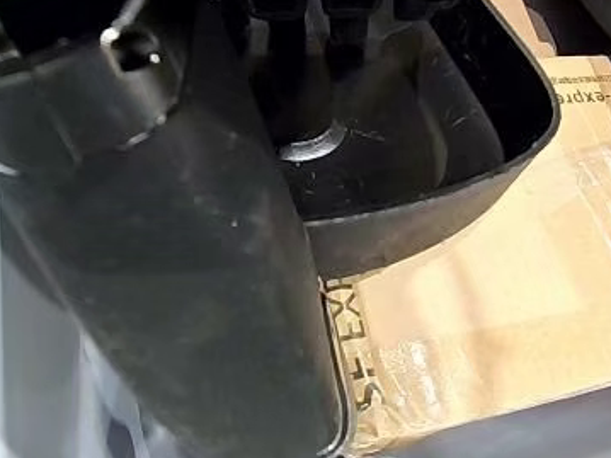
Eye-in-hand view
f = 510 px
Q1. Tell me whether the spot at pixel (363,314) is closer to the camera than the spot at pixel (118,80).
A1. no

Q2. In this image, is the spot at pixel (375,148) over 10 cm away from the camera?
A2. yes

Q3. how much further is the spot at pixel (366,346) than the spot at pixel (147,286) from the cam
A3. ~10.1 cm

Q4. Does the spot at pixel (453,395) fall at a range of less than 40 cm from the camera?
A4. yes

Q5. What's the range from the camera to the spot at pixel (394,407)?
A5. ~16.3 cm

